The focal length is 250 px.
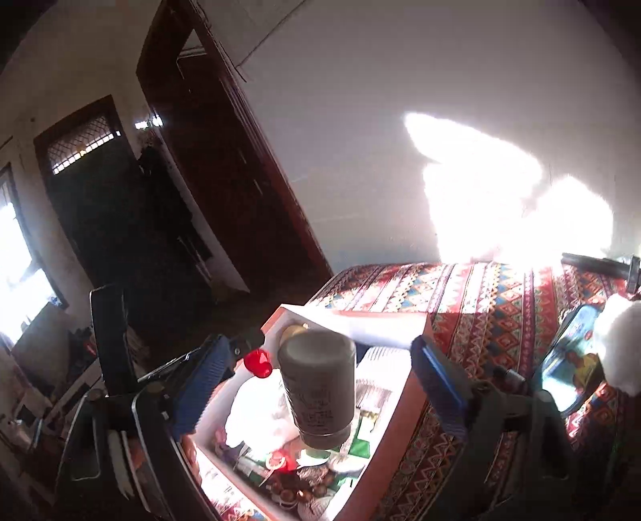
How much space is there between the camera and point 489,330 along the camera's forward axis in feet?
1.198

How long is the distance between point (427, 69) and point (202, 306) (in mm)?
2467

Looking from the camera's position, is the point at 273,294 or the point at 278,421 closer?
the point at 278,421

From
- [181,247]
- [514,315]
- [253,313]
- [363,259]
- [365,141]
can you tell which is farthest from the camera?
[181,247]

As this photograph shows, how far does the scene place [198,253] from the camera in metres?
2.072

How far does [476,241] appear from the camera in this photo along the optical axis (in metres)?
0.610

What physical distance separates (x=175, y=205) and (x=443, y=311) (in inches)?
79.58

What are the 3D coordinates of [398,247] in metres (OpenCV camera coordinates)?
(0.279, -0.057, 0.806)

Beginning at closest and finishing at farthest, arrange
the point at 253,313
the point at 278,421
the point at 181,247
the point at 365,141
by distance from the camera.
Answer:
the point at 278,421
the point at 365,141
the point at 253,313
the point at 181,247

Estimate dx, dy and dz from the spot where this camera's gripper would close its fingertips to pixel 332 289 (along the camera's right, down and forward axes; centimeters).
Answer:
(4.7, 3.8, 60.6)

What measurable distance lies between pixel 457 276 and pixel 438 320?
150 mm

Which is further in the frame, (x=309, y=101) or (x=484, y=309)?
(x=309, y=101)

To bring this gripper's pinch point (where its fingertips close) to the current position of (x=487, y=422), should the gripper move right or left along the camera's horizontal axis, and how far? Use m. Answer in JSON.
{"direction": "right", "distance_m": 0.053}

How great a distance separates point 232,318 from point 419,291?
155.7 cm

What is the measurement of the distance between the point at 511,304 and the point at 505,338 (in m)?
0.092

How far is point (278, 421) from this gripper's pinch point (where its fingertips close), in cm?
24.2

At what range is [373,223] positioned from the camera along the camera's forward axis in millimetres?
808

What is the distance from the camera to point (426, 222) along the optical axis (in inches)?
27.10

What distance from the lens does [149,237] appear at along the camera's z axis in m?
1.858

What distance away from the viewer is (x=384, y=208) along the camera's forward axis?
2.450 ft

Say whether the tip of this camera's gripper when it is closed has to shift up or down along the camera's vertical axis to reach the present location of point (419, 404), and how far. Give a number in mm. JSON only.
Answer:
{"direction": "down", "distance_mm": 175}

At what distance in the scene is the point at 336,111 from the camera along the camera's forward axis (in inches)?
24.69

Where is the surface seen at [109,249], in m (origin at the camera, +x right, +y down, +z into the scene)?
(-1.795, -0.126, 1.565)

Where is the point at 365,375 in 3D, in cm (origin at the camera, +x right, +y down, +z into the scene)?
(7.5, 16.9, 34.3)

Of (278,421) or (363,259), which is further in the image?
(363,259)

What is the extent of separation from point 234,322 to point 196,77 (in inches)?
74.78

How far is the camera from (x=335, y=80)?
22.04 inches
